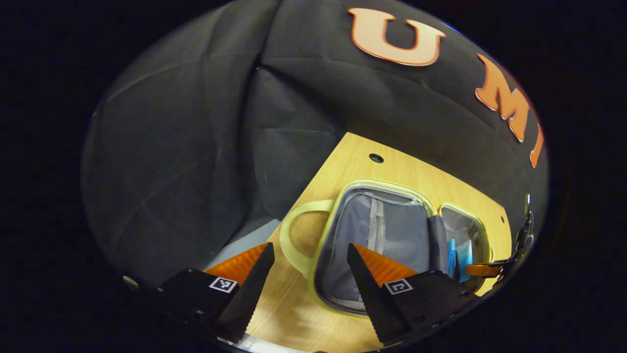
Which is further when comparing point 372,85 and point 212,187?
point 212,187

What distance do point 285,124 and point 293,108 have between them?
95 mm

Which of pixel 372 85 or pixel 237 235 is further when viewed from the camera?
pixel 237 235

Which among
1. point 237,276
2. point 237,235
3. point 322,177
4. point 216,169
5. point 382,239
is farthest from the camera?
point 237,235

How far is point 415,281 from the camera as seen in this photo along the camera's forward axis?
0.057 meters

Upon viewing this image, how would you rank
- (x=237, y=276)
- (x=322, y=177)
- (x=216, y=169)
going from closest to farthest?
1. (x=237, y=276)
2. (x=322, y=177)
3. (x=216, y=169)

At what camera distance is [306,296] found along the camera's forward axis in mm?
176

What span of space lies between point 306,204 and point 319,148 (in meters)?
0.503

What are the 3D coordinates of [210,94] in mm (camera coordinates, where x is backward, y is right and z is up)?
(-402, -376, 352)

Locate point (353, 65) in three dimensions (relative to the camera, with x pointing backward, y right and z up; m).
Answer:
(-0.407, 0.146, 0.466)

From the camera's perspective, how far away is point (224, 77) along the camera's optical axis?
396 millimetres

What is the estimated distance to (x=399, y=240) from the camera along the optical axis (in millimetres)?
248

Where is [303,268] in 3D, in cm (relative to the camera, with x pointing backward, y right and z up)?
(-19.5, -1.4, -14.8)

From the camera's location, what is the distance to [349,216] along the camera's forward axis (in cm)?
28.0

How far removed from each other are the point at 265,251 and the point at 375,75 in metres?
0.624

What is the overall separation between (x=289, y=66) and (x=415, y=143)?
650 millimetres

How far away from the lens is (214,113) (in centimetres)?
46.7

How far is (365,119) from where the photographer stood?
568mm

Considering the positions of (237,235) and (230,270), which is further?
(237,235)

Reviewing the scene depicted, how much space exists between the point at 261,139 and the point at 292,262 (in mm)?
688

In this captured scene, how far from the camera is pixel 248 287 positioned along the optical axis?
0.066 metres

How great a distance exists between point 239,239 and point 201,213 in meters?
0.414

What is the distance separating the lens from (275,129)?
0.711 meters
